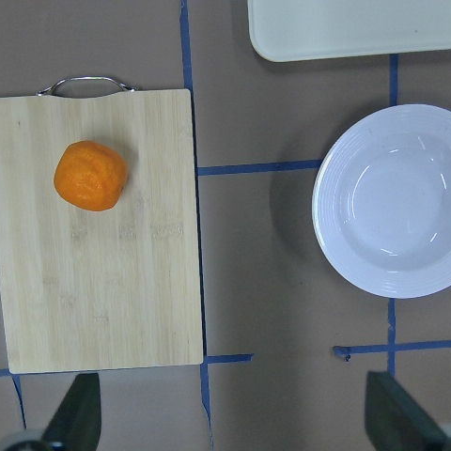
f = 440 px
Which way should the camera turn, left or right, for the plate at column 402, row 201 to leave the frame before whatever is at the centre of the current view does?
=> Left
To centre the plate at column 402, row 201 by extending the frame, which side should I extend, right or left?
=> Right
